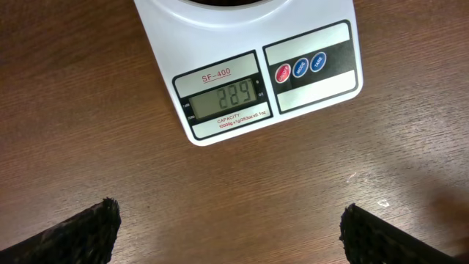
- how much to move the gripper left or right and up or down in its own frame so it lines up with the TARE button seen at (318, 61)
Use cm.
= 7 to the right / 4 up
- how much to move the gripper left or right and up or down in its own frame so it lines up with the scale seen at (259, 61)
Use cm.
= 2 to the right / 4 up
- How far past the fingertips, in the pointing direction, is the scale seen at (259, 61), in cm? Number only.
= 12
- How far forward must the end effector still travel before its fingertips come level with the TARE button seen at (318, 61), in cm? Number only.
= 12
